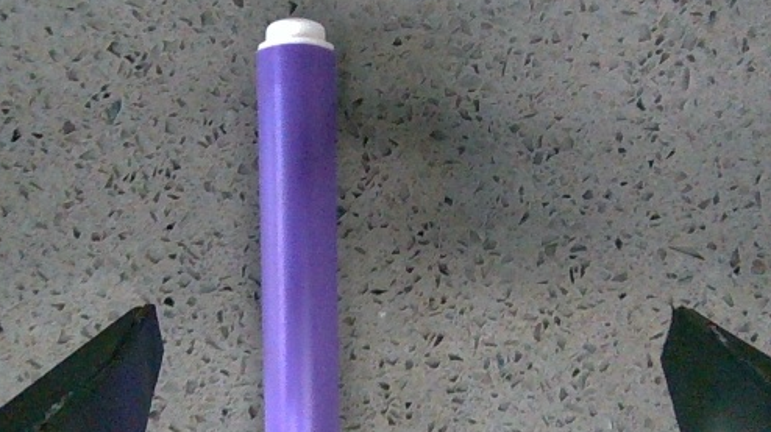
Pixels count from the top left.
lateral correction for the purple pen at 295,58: left
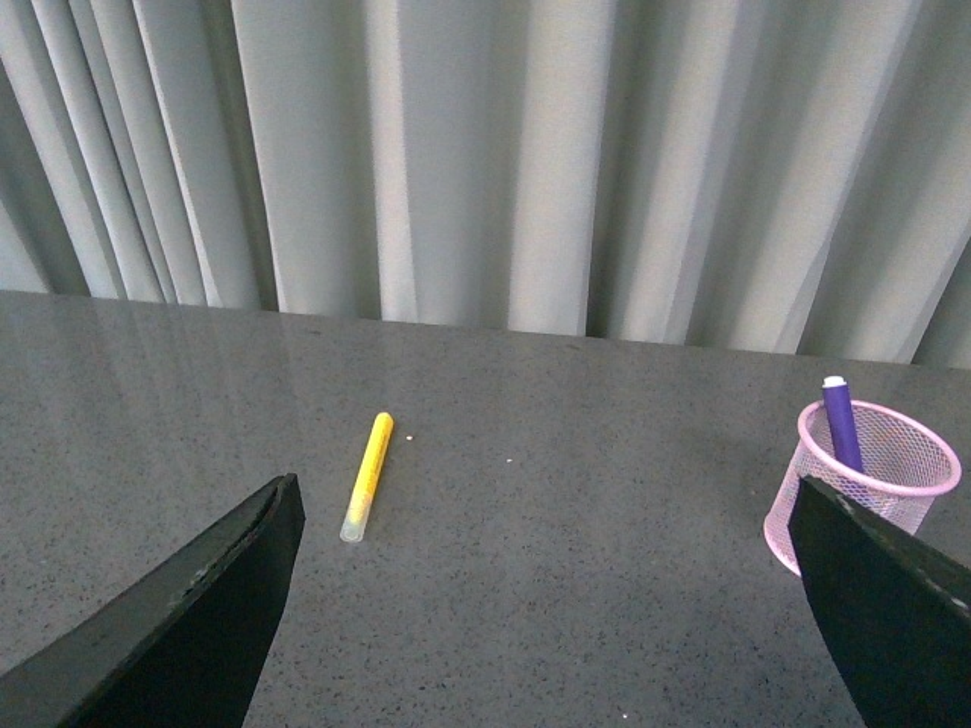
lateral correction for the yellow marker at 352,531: left
